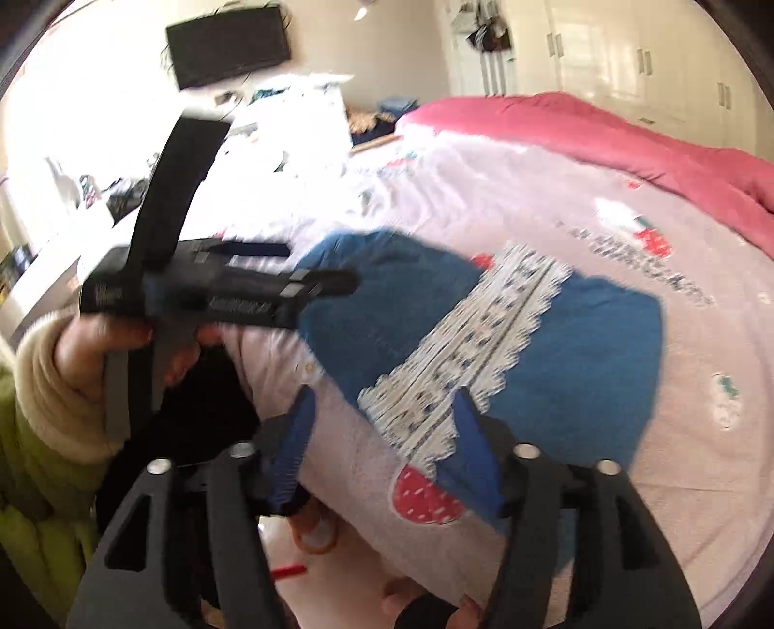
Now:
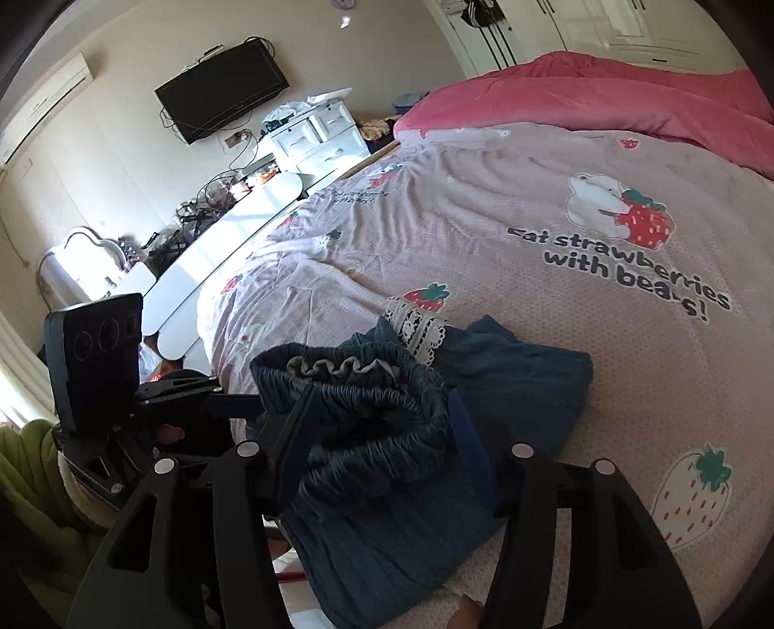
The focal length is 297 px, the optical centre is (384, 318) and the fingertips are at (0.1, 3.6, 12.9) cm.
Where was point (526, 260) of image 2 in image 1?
[578, 247]
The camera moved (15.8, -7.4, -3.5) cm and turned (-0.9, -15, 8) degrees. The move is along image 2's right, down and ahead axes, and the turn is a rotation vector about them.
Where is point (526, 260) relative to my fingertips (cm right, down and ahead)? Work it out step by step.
Match in image 1: (578, 247)
Lens distortion: too large to triangulate
Estimated depth ≈ 27.1 cm
Right of the camera ≈ 14.4 cm
Down from the camera ≈ -5.9 cm
From the fingertips = (right, down, depth) - fingertips = (14.4, -5.9, 27.1) - (0.1, 3.6, 12.9) = (14.3, -9.5, 14.2) cm
If I closed now, would that point be between the fingertips? no
